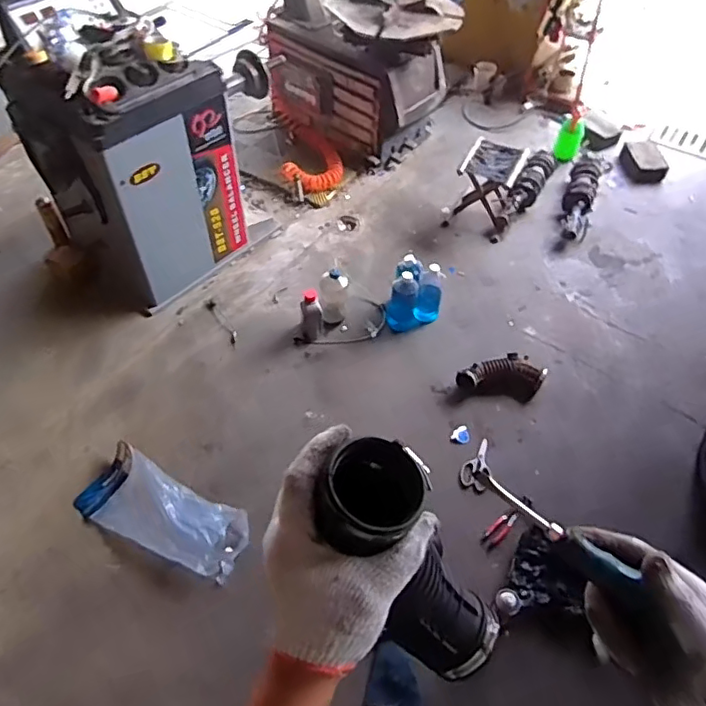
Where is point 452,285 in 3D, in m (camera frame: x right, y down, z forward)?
(0.381, -0.259, 2.183)

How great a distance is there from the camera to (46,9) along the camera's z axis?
1.776 meters

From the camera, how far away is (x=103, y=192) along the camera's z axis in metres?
1.845

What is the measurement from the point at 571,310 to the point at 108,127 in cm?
173.1

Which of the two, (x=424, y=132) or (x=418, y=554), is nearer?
(x=418, y=554)

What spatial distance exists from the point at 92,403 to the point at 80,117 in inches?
35.06

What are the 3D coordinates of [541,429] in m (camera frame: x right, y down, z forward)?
(0.639, 0.259, 1.930)

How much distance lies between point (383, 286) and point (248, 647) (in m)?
1.404

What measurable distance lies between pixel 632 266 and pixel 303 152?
1527 millimetres

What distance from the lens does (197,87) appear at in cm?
181.1

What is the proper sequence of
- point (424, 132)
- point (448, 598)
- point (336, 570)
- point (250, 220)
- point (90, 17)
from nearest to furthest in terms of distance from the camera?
point (336, 570) < point (448, 598) < point (90, 17) < point (250, 220) < point (424, 132)

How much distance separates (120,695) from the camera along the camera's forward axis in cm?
148.1

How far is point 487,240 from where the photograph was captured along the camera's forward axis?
7.932 feet

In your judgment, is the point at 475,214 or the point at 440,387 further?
the point at 475,214

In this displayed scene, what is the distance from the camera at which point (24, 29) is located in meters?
1.737

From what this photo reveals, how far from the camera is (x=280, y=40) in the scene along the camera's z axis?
260.4cm

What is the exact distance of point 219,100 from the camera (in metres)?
1.876

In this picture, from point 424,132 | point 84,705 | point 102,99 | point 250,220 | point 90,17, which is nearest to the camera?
point 84,705

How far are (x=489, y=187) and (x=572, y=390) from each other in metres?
0.959

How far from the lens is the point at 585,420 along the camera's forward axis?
1944mm

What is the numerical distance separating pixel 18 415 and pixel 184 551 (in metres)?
0.766

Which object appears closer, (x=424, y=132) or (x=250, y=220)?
(x=250, y=220)

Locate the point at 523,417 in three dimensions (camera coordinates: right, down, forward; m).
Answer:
(0.585, 0.221, 1.956)
